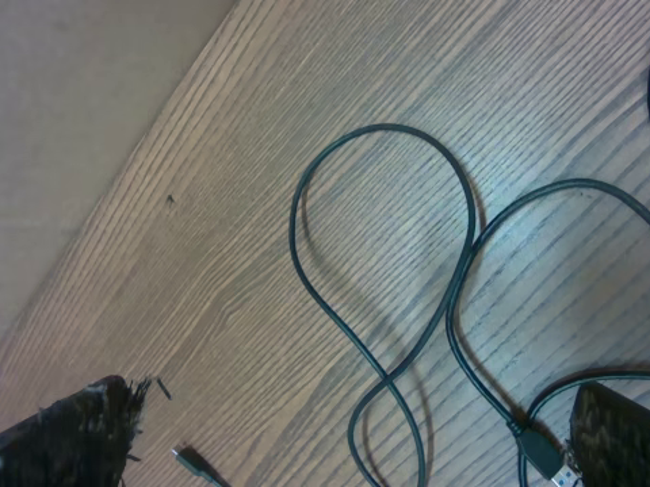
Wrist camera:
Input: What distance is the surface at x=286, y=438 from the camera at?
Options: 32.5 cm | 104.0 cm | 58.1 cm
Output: 32.5 cm
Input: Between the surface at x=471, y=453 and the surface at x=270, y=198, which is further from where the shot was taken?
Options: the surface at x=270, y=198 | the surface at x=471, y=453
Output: the surface at x=270, y=198
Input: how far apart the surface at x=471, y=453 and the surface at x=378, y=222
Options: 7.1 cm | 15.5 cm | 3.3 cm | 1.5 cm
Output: 15.5 cm
